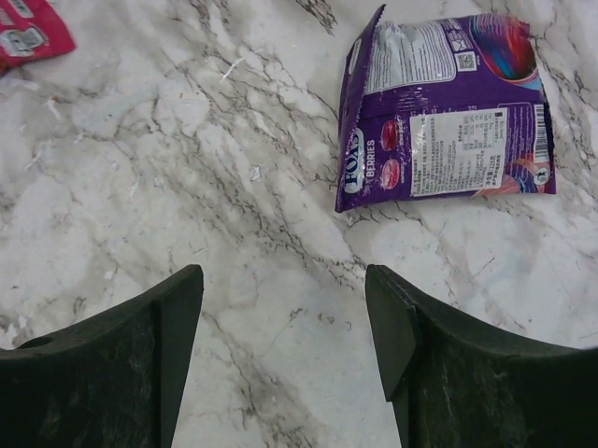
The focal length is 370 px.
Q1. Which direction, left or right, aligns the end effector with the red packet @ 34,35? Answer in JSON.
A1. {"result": "left"}

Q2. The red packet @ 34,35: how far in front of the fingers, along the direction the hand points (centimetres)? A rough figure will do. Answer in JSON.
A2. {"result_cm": 19}

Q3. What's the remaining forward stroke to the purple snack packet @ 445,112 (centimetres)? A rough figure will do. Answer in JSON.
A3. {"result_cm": 11}

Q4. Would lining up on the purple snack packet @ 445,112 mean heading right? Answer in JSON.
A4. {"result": true}

